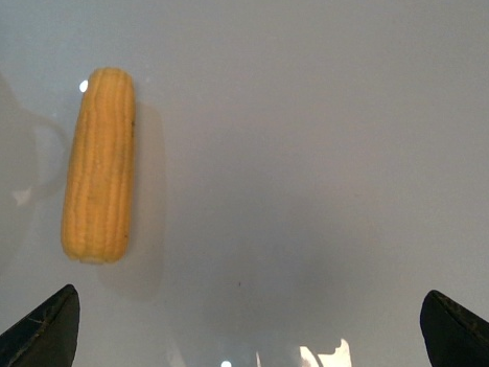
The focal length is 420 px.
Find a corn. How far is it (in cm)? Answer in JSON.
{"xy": [99, 165], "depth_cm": 30.6}
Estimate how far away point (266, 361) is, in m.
0.316
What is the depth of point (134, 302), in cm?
33.4
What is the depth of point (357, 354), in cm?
31.0
